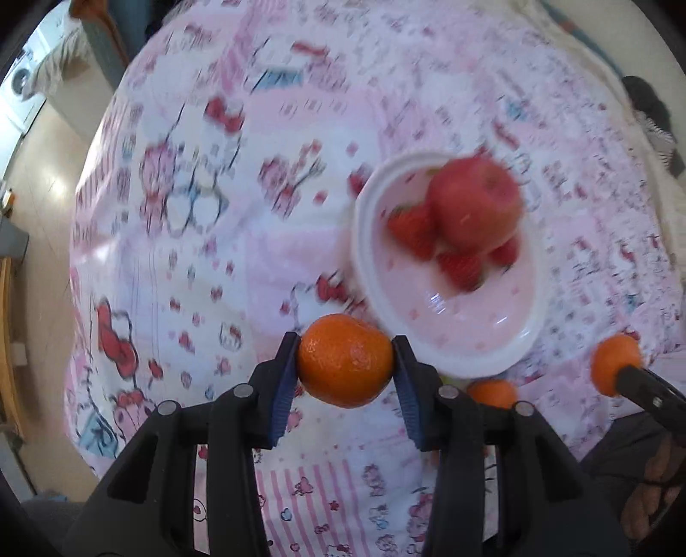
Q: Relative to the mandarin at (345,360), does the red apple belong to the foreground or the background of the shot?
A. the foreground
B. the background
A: B. the background
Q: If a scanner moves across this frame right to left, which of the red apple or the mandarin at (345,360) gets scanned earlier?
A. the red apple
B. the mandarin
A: A. the red apple
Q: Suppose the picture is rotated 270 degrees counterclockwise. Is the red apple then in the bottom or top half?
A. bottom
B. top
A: A. bottom
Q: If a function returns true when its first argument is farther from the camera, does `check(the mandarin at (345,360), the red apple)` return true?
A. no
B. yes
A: A. no
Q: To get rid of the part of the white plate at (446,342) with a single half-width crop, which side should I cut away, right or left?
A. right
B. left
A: A. right
